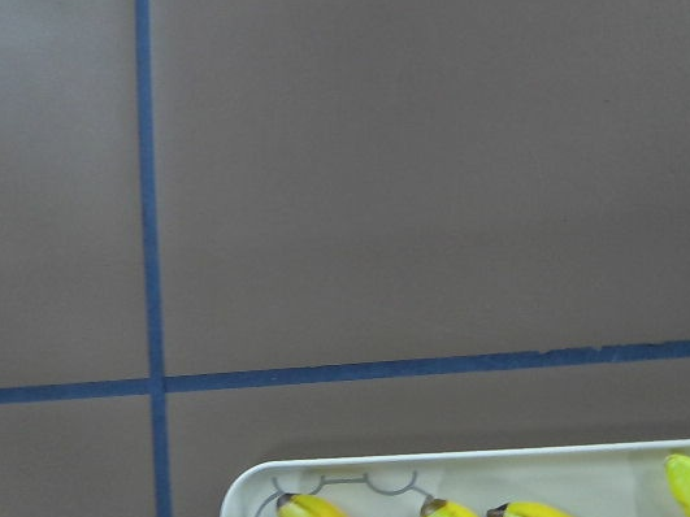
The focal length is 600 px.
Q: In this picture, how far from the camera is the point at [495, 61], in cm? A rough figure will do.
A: Roughly 38 cm
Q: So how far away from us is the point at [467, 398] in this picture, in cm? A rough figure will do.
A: Roughly 35 cm
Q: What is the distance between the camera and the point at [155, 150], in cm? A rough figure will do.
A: Roughly 40 cm
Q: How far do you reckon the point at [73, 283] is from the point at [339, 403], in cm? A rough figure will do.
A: Roughly 19 cm
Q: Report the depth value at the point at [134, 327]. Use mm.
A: Roughly 389 mm
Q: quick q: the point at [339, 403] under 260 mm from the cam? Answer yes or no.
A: No
